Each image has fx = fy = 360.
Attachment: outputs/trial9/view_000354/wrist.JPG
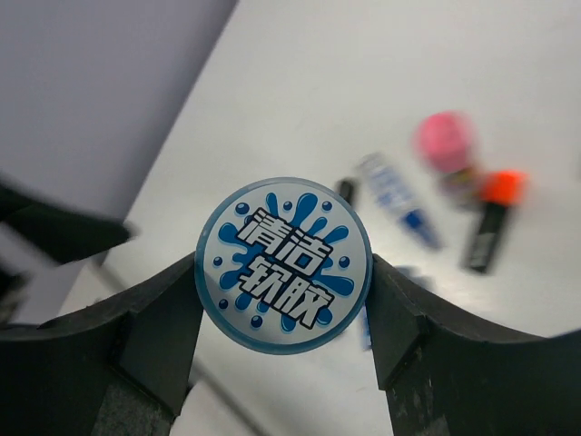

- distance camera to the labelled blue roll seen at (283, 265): 12.0 centimetres.
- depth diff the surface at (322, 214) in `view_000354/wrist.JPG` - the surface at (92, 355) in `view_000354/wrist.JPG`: 5.8 centimetres.
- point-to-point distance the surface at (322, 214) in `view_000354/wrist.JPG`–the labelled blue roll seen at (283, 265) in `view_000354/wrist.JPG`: 2.2 centimetres.
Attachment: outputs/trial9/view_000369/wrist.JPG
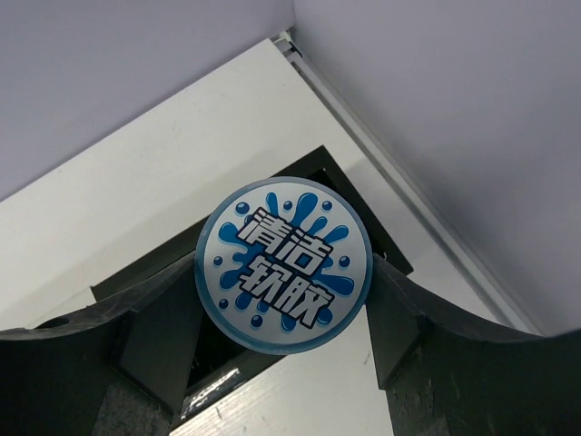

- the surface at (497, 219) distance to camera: 32.4 centimetres.
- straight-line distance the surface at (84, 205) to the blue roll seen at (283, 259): 36.5 centimetres.
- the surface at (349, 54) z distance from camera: 38.3 centimetres.
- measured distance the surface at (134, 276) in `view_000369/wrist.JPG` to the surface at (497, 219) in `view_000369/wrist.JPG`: 30.7 centimetres.
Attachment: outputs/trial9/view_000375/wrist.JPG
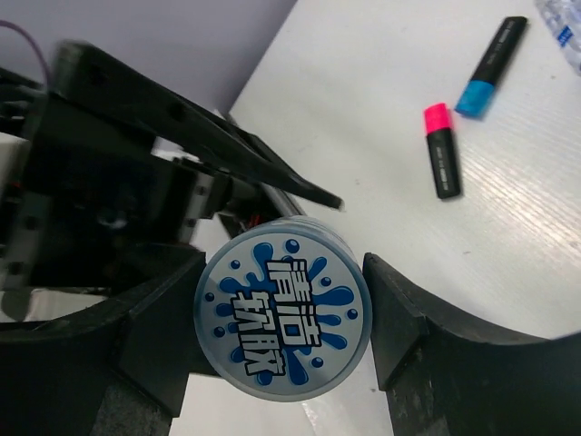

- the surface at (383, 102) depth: 45.7 centimetres.
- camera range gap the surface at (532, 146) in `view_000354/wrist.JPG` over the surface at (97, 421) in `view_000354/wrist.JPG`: 28.4 centimetres.
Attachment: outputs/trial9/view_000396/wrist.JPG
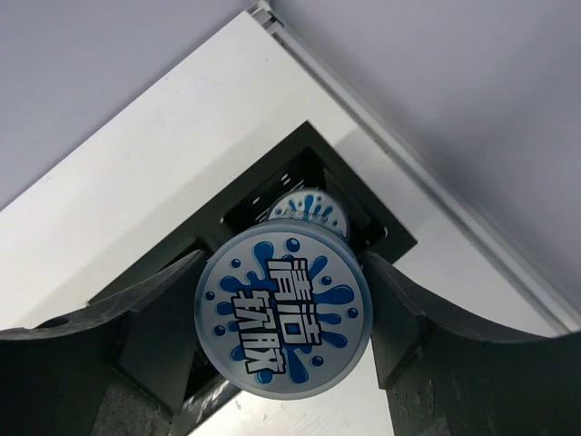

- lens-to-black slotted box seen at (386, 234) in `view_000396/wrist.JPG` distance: 21.6 centimetres.
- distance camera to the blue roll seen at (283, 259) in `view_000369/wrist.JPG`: 12.0 centimetres.
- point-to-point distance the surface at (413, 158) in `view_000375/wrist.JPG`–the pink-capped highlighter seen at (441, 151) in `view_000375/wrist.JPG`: 4.2 centimetres.
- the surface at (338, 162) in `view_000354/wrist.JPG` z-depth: 47.4 centimetres.
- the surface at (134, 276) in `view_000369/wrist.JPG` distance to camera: 24.0 centimetres.
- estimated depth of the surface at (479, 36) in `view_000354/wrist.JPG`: 41.9 centimetres.
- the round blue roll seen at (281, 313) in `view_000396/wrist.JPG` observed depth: 11.7 centimetres.
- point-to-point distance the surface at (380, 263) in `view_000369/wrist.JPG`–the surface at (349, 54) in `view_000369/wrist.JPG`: 31.9 centimetres.
